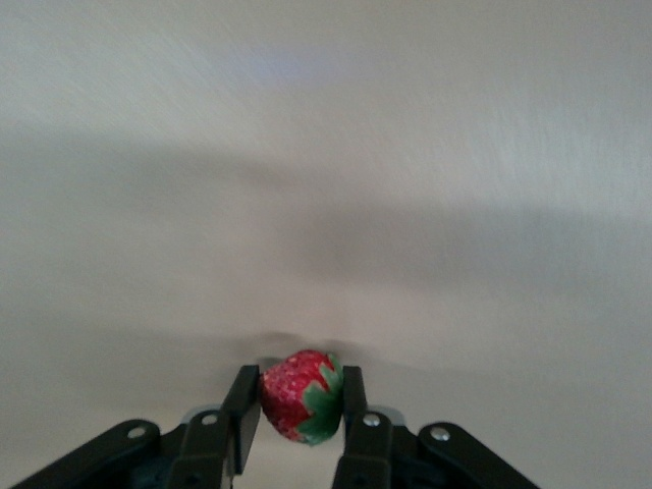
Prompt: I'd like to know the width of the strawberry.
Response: Roughly 2.9cm.

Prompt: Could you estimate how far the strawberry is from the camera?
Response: Roughly 13.4cm.

